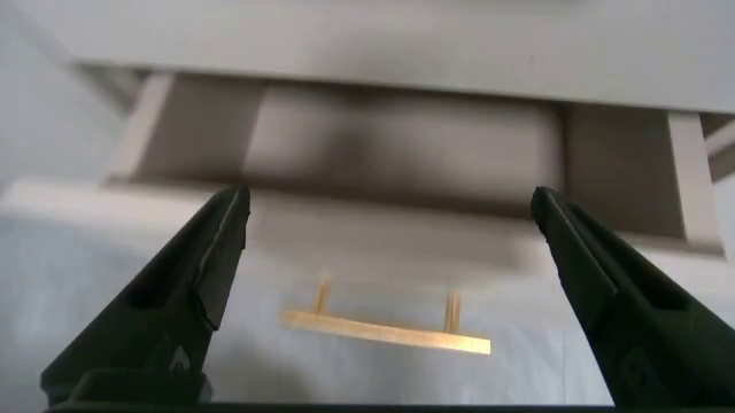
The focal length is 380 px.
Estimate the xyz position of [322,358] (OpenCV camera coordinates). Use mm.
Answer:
(-82, 279, 681)

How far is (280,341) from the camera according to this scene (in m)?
0.698

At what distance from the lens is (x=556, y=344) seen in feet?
2.152

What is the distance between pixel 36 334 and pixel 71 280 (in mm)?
116

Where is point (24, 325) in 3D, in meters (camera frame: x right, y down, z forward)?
(-0.695, 0.242, 0.750)

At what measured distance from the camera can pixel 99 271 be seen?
77.6 cm

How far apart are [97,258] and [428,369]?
718mm

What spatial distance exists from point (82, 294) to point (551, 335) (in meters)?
0.924

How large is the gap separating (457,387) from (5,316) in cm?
91.3

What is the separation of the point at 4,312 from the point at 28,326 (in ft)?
0.226

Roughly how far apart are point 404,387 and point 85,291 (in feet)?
2.208

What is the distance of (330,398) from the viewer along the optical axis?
0.649m

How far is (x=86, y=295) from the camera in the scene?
0.761 metres

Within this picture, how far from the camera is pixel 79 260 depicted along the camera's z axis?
2.585ft

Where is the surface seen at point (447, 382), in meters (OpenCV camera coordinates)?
(0.140, 0.308, 0.649)

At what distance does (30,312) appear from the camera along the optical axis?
2.489 feet

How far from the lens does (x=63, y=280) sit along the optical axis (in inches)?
30.55

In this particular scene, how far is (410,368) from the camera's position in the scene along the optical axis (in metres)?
0.663
